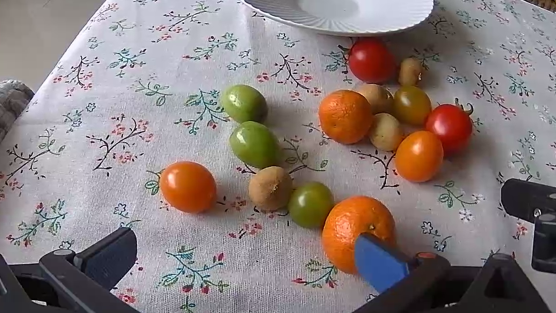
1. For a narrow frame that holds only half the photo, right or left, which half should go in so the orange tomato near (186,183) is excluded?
Right
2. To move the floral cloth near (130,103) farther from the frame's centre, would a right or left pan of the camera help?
Right
